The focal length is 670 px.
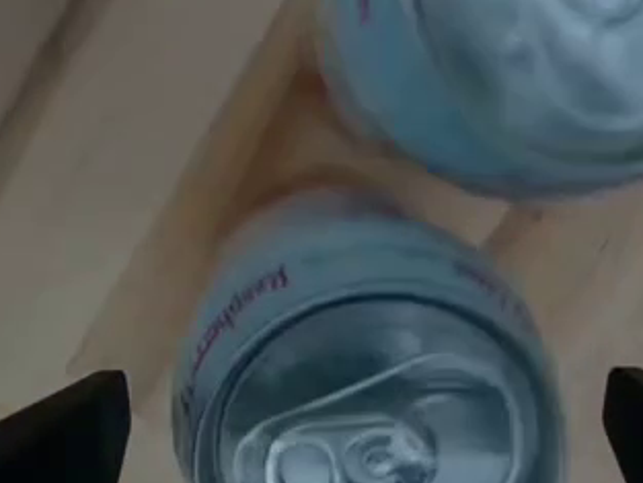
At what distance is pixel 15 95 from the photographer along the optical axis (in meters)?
0.198

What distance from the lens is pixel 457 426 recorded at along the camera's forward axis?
0.315ft

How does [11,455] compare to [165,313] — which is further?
[165,313]

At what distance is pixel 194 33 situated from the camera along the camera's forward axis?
199 mm

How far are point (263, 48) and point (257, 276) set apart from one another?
117 mm

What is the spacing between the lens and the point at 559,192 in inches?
3.82

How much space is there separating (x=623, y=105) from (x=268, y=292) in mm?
55

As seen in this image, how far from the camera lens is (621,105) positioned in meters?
0.091

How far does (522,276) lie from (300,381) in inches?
5.66

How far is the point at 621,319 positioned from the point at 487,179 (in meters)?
0.155

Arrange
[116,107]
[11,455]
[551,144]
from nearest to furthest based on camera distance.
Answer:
[11,455]
[551,144]
[116,107]

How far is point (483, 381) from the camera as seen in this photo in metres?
0.096

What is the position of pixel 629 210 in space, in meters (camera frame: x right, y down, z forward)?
(0.100, -0.010, 0.219)

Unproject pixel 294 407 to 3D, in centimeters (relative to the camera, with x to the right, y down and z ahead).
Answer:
(-0.4, 2.4, 9.5)

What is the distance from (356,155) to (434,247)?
0.109 metres

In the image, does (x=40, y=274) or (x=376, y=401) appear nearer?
(x=376, y=401)

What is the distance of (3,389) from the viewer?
0.700 feet

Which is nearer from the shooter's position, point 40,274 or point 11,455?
point 11,455

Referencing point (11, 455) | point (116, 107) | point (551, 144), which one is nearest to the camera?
point (11, 455)

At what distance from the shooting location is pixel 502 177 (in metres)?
0.095

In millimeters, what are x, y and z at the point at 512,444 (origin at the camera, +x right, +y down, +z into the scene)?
(28, 30, 98)

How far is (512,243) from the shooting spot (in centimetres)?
21.8
